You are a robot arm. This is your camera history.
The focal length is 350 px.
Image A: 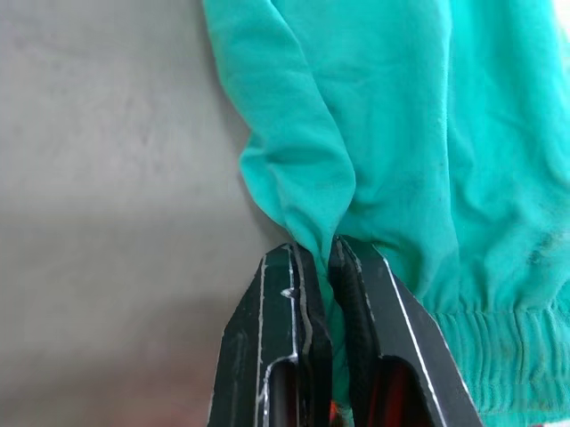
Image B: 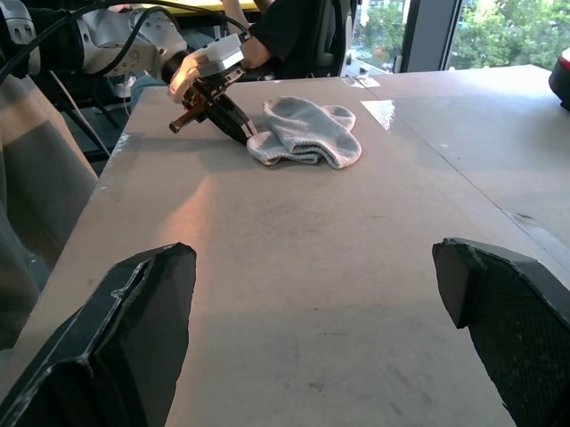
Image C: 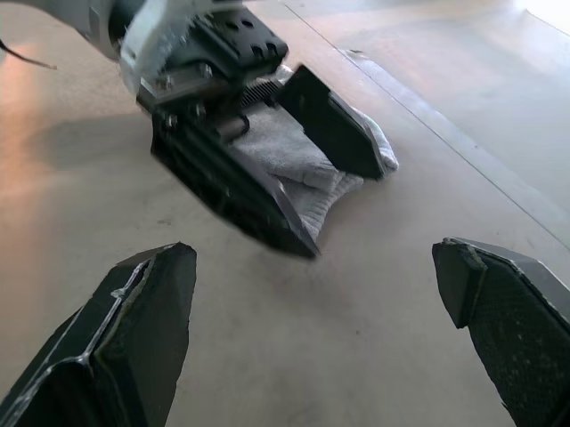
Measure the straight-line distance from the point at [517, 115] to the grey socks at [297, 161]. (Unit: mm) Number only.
177
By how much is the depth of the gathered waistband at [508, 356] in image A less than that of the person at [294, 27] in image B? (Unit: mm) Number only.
794
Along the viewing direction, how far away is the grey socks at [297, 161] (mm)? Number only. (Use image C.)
213
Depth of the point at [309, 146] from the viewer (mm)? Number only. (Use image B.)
391
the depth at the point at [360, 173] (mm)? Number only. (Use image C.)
198
